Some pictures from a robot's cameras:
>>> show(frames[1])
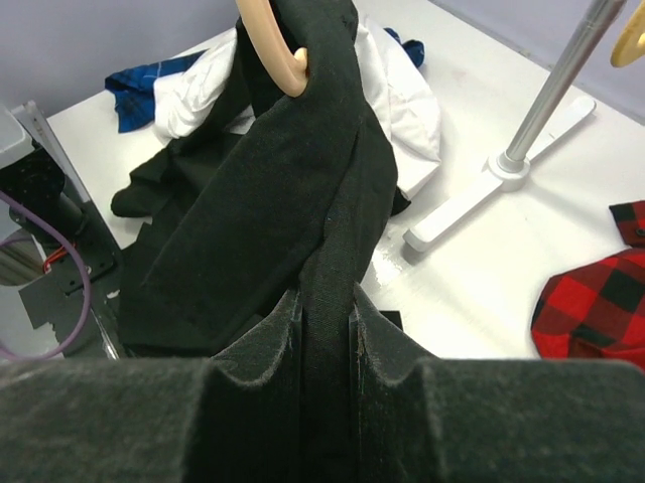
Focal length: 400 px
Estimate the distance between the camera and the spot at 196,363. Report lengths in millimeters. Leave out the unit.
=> 35
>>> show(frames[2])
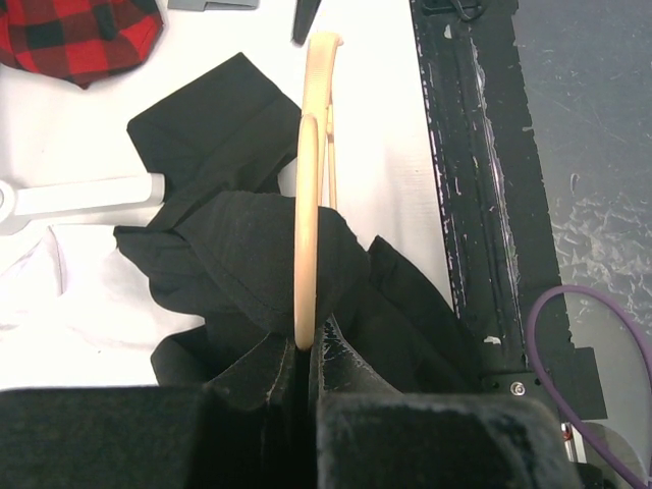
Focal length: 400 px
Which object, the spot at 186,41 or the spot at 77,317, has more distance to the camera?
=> spot at 186,41
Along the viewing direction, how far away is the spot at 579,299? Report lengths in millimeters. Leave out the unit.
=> 394
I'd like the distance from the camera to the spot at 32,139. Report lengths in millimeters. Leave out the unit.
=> 453
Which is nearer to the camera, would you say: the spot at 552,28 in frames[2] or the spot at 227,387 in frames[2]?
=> spot at 227,387 in frames[2]
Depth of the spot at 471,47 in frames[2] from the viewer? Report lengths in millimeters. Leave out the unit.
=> 452
